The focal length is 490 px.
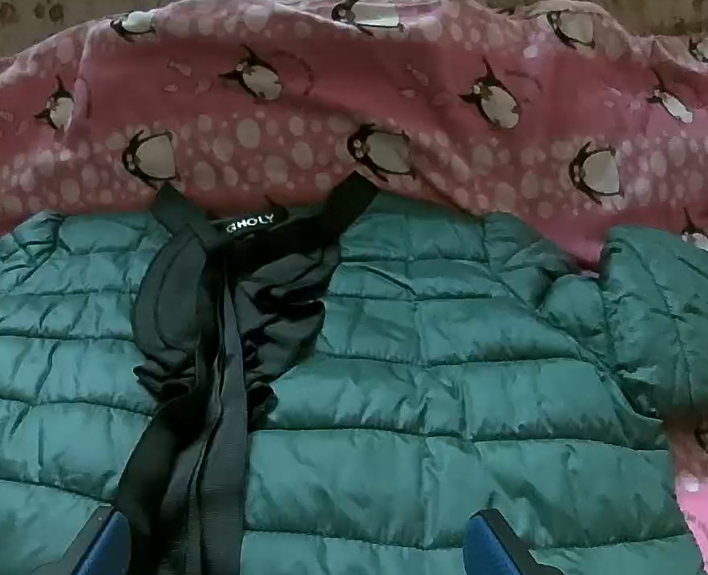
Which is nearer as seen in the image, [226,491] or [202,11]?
[226,491]

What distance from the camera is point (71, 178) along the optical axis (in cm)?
38.6

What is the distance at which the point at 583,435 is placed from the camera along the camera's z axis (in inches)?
7.92

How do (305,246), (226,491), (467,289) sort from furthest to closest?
(305,246)
(467,289)
(226,491)

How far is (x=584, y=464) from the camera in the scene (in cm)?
18.7

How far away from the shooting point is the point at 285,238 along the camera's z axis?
1.091ft

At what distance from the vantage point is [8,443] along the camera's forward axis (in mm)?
176

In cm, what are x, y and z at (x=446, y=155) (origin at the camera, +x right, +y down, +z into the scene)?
(7.4, -10.6, 37.9)

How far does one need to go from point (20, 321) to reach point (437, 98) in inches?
13.13

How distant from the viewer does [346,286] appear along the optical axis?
0.965 ft

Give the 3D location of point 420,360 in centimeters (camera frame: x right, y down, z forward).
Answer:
(3.4, 3.6, 24.5)

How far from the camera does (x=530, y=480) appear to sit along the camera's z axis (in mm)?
181

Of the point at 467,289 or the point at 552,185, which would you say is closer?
the point at 467,289

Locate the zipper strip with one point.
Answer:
(204, 457)

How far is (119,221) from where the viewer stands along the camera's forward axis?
36.1cm

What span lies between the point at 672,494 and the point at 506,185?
0.899 feet

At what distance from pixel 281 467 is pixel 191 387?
5.6 cm

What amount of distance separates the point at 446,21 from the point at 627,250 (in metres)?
0.213
